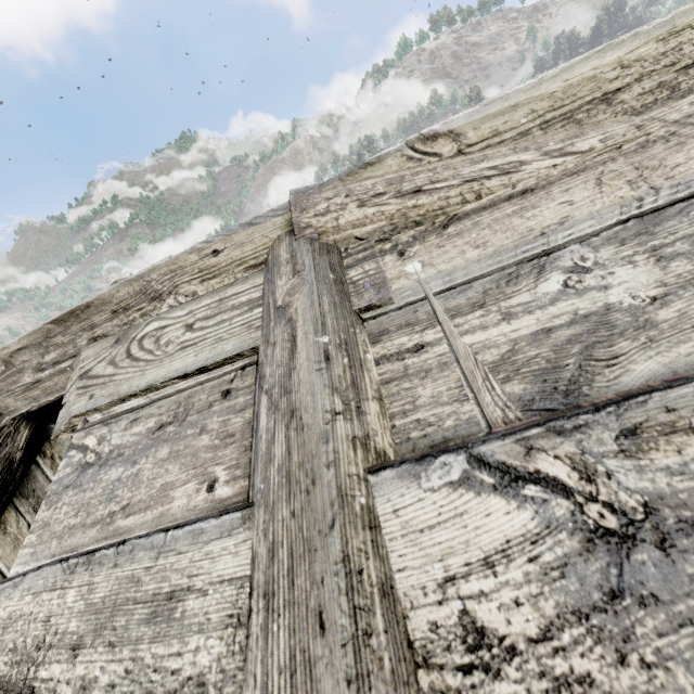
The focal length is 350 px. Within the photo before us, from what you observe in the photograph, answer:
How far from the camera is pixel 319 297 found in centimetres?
124

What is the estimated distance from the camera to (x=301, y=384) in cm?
99

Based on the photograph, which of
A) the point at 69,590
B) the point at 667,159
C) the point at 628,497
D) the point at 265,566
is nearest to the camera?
the point at 628,497

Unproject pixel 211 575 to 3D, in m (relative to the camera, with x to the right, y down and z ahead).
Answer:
(-0.32, 0.54, 0.82)

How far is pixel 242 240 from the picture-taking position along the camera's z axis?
65.6 inches

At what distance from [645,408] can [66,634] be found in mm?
1441

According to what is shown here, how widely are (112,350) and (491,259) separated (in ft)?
6.06

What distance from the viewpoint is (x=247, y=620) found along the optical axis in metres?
0.72

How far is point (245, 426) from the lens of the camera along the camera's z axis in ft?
3.75

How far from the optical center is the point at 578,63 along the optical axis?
1.32 m

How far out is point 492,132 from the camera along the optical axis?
1.42 m

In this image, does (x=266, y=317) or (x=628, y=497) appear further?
(x=266, y=317)

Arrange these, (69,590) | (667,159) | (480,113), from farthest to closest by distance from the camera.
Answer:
1. (480,113)
2. (667,159)
3. (69,590)

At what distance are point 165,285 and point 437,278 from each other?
139cm

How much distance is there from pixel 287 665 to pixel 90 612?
0.66m

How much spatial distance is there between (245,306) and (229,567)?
1.02 m

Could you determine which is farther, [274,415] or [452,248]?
[452,248]

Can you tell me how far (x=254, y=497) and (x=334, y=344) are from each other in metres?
0.48

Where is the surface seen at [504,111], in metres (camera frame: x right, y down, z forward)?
(0.63, -0.95, 1.39)

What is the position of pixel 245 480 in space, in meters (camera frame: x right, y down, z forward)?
(-0.30, 0.39, 1.01)

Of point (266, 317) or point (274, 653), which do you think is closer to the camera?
point (274, 653)

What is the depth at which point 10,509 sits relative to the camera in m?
2.13

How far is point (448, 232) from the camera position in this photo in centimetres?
135
